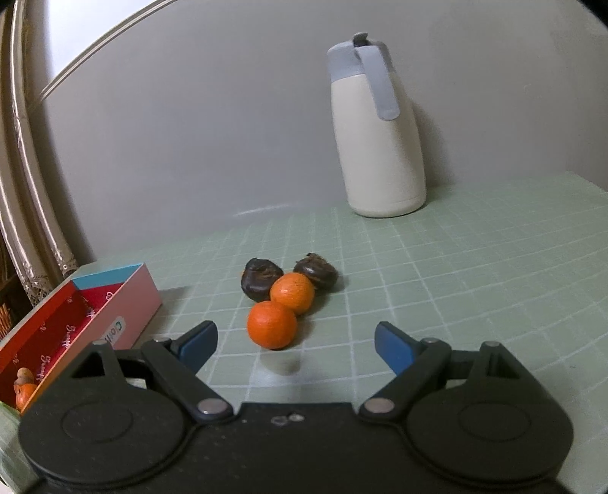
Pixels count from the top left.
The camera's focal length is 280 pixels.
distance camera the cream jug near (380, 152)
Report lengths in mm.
~349 millimeters
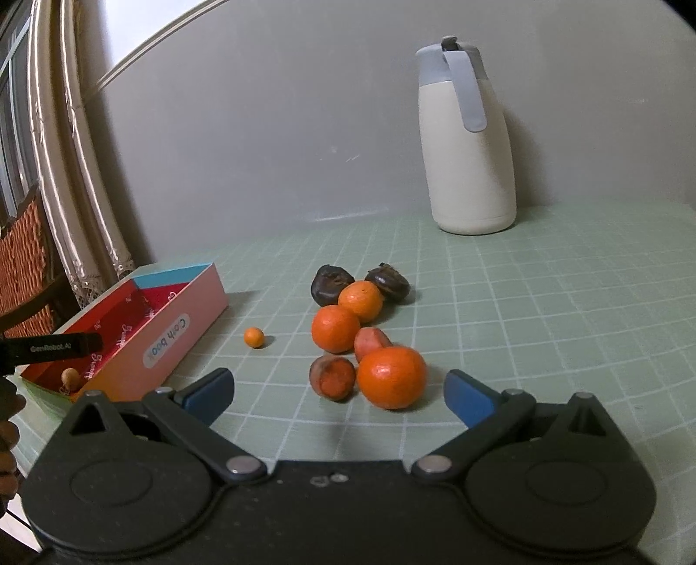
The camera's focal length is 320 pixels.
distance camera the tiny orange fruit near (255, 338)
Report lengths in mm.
~284 millimeters
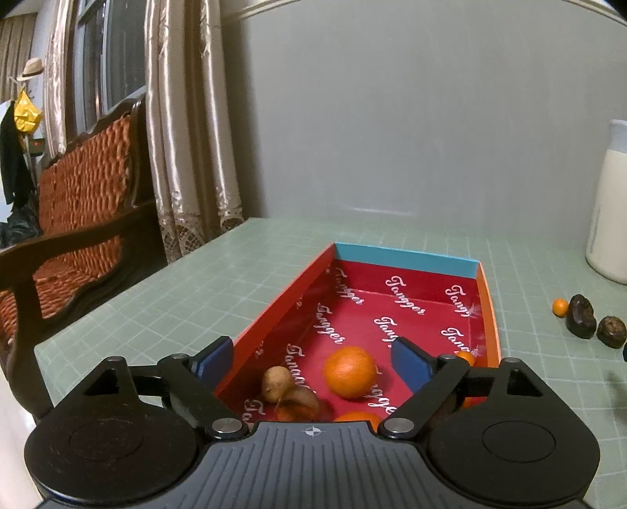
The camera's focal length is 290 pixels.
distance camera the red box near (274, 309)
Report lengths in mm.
~226 millimeters
